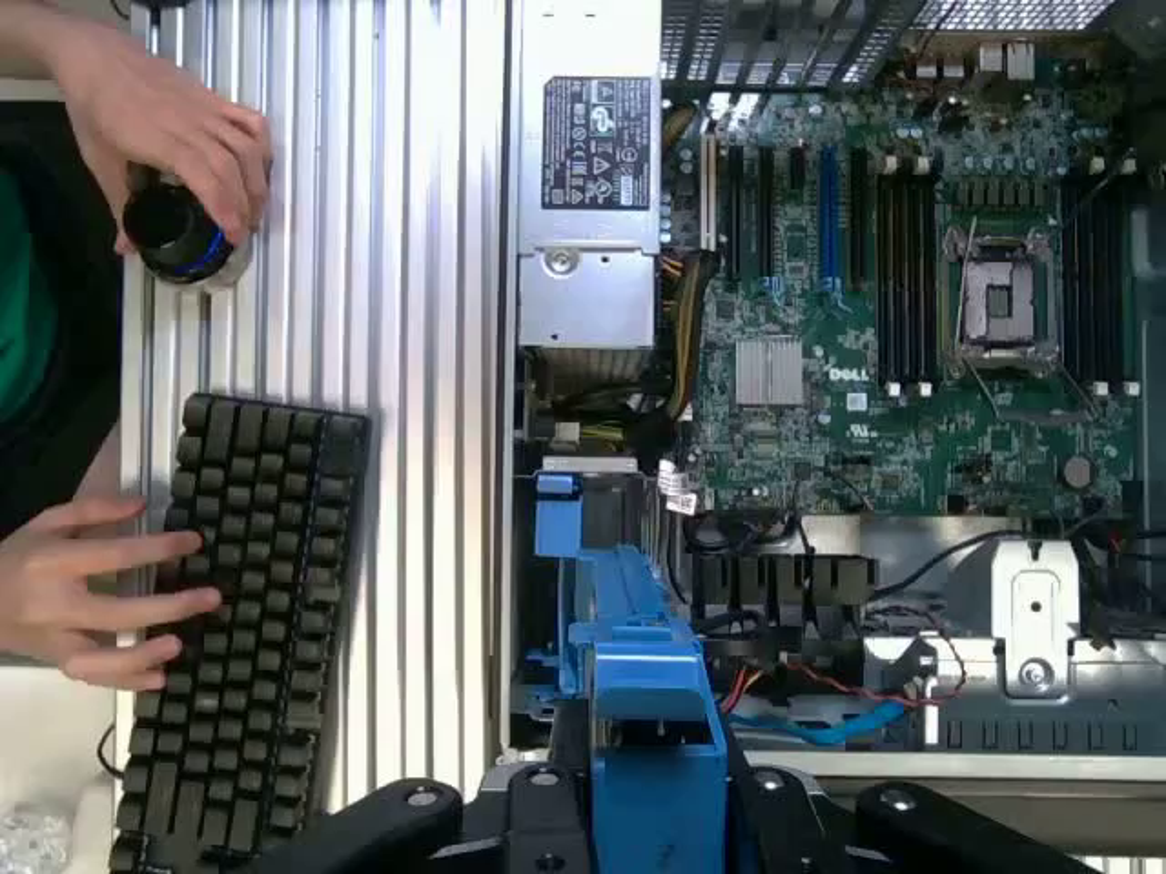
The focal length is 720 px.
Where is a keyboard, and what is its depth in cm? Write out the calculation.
Position in the image: (225, 745)
Endpoints: (156, 631), (330, 659)
Size in the image = sqrt((330 - 156)**2 + (659 - 631)**2) = 176 px
Actual size ~ 11.4 cm
Distance = focal length * actual size / size in the image = 720 * 11.4 / 176 = 46.6 cm
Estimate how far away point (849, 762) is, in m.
0.340
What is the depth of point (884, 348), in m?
0.467
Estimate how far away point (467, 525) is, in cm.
49.5
